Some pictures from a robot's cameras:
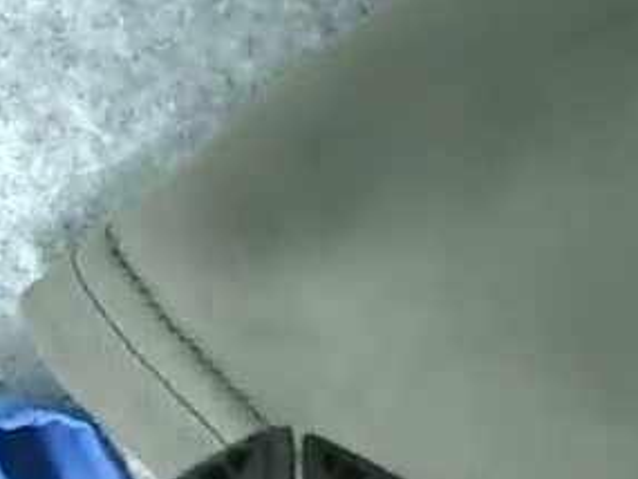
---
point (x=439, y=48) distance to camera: 5.5 inches
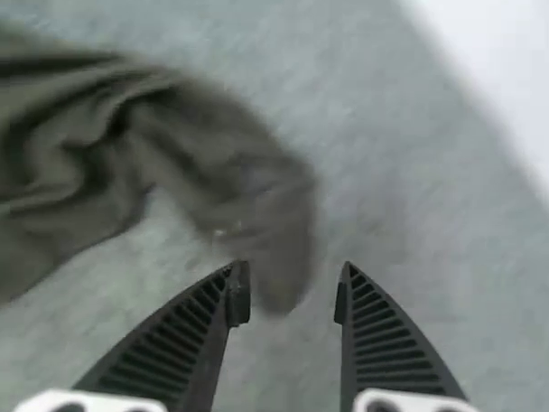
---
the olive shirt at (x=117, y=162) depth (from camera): 9.6 inches
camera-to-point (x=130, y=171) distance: 9.7 inches
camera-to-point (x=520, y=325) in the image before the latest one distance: 5.8 inches
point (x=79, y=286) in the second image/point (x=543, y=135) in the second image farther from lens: point (x=543, y=135) in the second image
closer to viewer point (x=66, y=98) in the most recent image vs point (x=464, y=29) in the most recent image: point (x=66, y=98) in the most recent image
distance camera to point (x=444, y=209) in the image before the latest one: 5.7 inches
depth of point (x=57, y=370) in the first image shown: 6.4 inches
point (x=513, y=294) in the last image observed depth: 14.4 inches
